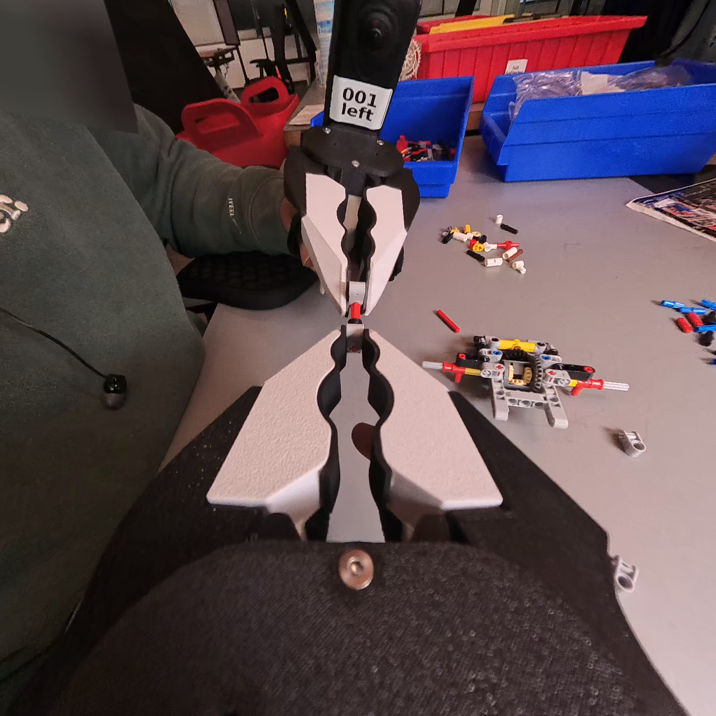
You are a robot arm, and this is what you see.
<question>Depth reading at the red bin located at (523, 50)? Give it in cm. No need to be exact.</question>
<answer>60 centimetres</answer>
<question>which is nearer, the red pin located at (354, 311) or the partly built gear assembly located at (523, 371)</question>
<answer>the red pin</answer>
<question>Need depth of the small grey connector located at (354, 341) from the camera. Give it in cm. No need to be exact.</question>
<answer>14 centimetres</answer>
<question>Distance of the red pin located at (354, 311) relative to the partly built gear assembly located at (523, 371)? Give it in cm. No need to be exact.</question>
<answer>14 centimetres</answer>
